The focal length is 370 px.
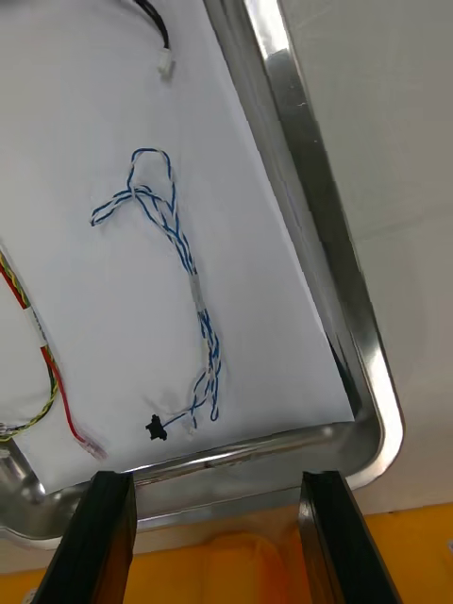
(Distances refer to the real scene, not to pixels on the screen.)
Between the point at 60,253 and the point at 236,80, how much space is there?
0.387 ft

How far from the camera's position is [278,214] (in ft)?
0.571

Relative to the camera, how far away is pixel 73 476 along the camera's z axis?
0.249 m

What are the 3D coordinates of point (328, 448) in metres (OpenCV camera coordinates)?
(0.061, 0.081, 0.203)

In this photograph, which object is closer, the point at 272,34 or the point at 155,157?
the point at 272,34

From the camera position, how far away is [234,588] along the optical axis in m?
0.224

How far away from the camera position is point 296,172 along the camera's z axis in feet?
0.461

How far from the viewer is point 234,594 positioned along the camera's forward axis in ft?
0.721

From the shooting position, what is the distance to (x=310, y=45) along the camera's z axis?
0.495ft

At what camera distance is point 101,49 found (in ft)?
0.516

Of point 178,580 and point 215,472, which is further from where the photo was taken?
point 178,580

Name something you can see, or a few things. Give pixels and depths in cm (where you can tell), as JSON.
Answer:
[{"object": "blue-and-white cable", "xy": [195, 288]}, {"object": "metal tray", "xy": [312, 218], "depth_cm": 14.6}]

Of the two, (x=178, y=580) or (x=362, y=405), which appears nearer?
(x=362, y=405)

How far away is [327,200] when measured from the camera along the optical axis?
0.142 meters

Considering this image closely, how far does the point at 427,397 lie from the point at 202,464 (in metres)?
0.135

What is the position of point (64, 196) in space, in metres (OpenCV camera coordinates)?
(-0.075, -0.051, 0.182)

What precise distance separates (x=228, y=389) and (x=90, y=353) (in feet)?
0.268

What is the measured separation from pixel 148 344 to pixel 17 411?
10.4 cm
